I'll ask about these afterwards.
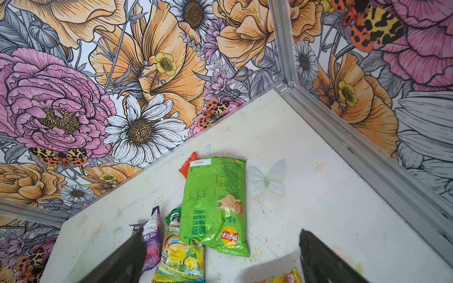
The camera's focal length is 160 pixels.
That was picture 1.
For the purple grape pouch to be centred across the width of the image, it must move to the right.
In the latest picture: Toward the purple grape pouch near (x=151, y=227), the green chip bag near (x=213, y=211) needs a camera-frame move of 17 cm to the left, 7 cm down and 7 cm forward.
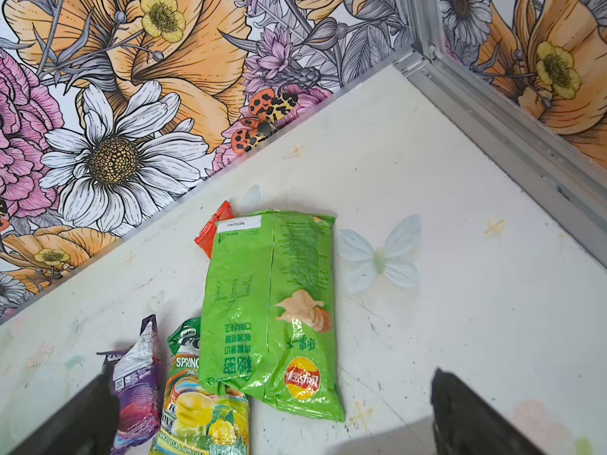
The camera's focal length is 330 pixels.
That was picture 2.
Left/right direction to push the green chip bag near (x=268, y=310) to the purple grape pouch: left.
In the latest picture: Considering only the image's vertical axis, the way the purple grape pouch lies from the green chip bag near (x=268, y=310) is down.
